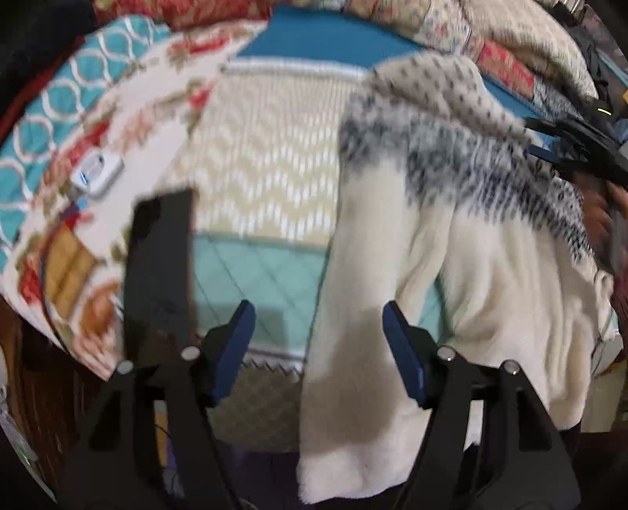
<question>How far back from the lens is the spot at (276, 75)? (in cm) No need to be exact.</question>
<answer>roughly 32 cm</answer>
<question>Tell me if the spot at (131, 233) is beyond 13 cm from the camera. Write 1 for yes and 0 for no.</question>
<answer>1</answer>
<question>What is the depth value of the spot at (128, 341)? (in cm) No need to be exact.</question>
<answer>roughly 17 cm</answer>
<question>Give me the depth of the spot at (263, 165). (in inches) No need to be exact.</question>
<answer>roughly 10 in</answer>
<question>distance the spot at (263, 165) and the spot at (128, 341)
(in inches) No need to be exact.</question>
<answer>roughly 9 in</answer>
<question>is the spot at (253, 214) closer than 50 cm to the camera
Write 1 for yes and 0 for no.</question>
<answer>1</answer>
